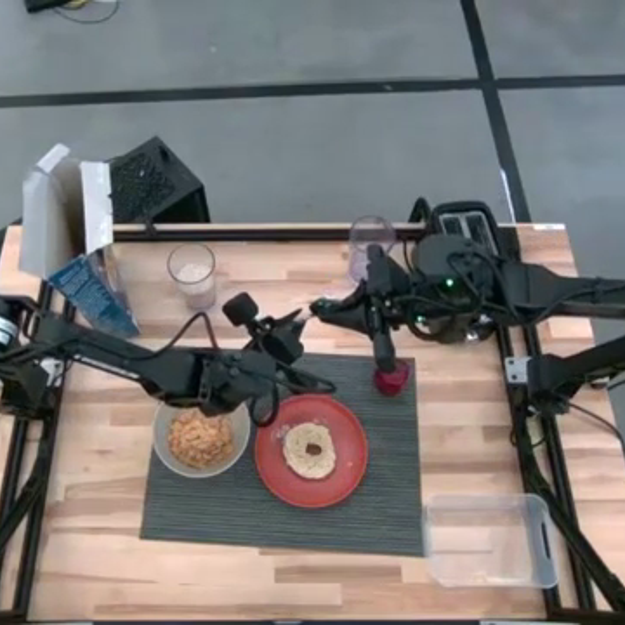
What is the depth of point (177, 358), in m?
0.763
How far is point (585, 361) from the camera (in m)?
0.844
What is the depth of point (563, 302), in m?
0.666
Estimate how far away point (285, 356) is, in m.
0.777
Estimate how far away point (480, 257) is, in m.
0.624
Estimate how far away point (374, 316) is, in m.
0.736
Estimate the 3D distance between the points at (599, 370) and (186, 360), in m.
0.609
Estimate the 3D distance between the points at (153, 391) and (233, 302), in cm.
17.2
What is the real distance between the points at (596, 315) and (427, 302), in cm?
20.3
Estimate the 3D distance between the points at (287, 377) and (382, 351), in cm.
21.7
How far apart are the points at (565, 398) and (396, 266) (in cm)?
42.5
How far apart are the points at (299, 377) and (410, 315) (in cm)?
20.5
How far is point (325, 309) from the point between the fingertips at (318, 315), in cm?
1.3
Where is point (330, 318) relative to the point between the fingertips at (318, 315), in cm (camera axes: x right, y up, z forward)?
1.5, -0.5, -1.8
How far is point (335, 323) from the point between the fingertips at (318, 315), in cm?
2.8
